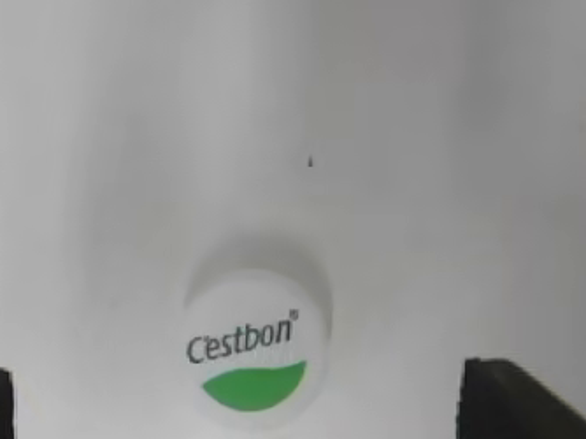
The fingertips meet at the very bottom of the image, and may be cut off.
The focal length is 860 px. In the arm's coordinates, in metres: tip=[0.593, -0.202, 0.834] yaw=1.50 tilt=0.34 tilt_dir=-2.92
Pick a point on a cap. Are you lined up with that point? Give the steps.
Cap: pixel (257, 345)
Where the gripper would land: (257, 352)
Offset right in the picture ≈ 0.000 m
Offset up in the picture ≈ 0.001 m
Picture right, in the arm's axes = (cos(yaw), sin(yaw)) = (cos(1.50), sin(1.50)) = (0.071, 0.997)
Picture up, in the arm's axes = (-sin(yaw), cos(yaw)) = (-0.997, 0.071)
Move = offset right · picture right + offset up · picture up = 0.000 · (0.071, 0.997) + 0.001 · (-0.997, 0.071) = (-0.001, 0.000) m
Goal = tip + move = (0.593, -0.202) + (-0.001, 0.000) = (0.592, -0.202) m
Length of the move = √((-0.001)² + 0.000²) = 0.001 m
Lined up (within 0.02 m)? 0.001 < 0.02, so yes
